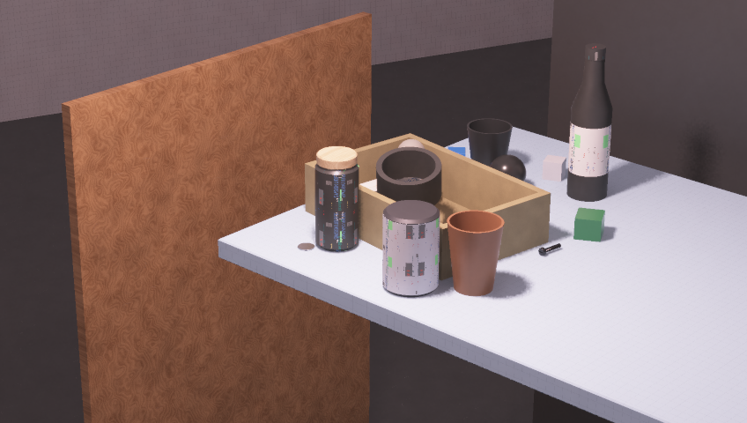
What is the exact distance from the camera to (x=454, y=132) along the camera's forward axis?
212.97 inches

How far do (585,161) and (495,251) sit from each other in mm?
352

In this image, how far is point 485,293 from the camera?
2.171 meters

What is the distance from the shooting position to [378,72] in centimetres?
597.1

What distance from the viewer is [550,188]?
98.86 inches

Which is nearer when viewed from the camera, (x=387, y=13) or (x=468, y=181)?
(x=468, y=181)

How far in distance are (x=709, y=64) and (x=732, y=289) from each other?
1.827 ft

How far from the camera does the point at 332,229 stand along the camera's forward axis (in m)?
2.274

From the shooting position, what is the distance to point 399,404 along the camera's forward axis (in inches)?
148.73

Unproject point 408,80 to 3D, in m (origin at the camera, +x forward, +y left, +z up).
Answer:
(5.892, -0.123, 0.464)

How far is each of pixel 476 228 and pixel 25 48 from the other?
11.538 ft

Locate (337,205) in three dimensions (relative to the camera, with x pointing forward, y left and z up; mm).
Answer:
(2260, 49, 8)

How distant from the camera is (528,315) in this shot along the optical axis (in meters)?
2.119

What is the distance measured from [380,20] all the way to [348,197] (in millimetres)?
3803

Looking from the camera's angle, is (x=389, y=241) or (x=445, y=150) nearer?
(x=389, y=241)

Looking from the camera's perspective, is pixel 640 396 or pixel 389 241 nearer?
pixel 640 396

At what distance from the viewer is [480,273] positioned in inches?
84.68
